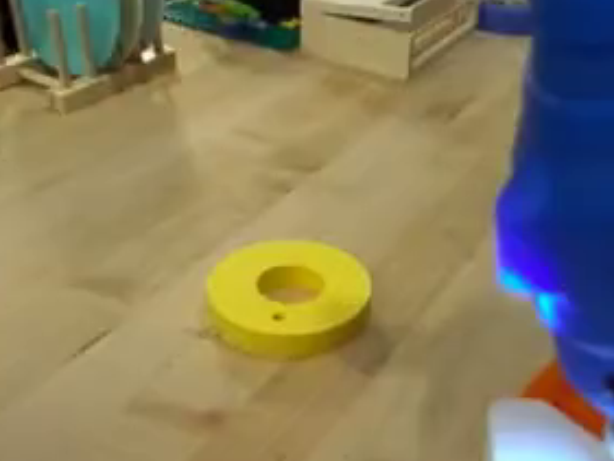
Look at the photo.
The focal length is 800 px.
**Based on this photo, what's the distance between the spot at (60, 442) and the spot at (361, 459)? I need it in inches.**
5.2 inches

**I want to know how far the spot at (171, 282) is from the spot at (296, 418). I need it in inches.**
5.2 inches

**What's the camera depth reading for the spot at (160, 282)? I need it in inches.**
18.7 inches

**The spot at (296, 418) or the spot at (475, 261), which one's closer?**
the spot at (296, 418)

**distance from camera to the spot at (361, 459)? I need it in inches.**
14.0 inches

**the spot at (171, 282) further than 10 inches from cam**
yes

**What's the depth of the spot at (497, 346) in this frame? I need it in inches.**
16.6 inches

